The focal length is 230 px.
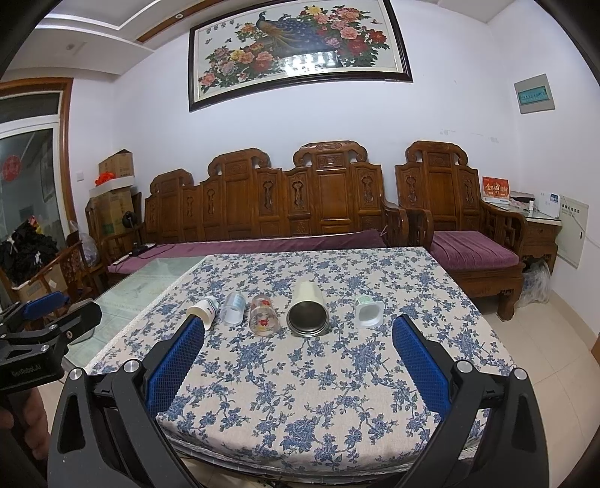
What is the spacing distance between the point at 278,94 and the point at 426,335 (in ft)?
5.77

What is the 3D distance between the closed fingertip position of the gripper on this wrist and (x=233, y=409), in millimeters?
312

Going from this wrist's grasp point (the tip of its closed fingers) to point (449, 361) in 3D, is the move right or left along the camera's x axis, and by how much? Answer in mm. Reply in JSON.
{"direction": "right", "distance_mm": 58}

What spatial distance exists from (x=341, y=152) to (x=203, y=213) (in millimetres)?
1183

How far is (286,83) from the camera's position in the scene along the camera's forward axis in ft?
4.57

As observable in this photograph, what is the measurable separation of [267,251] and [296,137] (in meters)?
0.86

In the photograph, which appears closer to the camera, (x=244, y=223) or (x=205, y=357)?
(x=205, y=357)

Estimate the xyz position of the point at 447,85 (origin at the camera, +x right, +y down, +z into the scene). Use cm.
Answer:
(116.1, -130.8, 115.6)

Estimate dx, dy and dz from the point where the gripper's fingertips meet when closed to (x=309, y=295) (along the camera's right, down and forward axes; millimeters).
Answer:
(23, 55, 363)

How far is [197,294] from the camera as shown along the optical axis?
2.317ft

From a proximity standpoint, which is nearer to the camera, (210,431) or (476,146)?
(210,431)

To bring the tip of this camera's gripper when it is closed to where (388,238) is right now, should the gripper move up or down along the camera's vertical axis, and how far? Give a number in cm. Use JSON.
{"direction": "up", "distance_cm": 12.1}

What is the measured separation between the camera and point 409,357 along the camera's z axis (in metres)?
0.09

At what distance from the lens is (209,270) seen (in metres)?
0.89

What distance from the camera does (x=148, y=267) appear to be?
39.89 inches

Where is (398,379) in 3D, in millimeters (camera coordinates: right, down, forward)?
(176, 223, 337)

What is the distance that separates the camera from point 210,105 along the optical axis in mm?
1536

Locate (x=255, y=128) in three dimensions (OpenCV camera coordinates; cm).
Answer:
(-33.0, -94.9, 155.6)

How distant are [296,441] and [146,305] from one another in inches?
26.23

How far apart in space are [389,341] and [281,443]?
298mm

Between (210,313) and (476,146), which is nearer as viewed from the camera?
(210,313)

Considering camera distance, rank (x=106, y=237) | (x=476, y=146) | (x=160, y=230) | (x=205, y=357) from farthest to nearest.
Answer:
(x=160, y=230) → (x=106, y=237) → (x=476, y=146) → (x=205, y=357)

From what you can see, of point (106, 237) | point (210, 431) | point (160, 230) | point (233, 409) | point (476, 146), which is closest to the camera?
point (210, 431)

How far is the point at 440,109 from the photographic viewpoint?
4.083ft

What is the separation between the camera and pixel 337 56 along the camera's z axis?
1.25m

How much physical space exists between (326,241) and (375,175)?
0.59 m

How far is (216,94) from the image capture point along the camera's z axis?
4.869ft
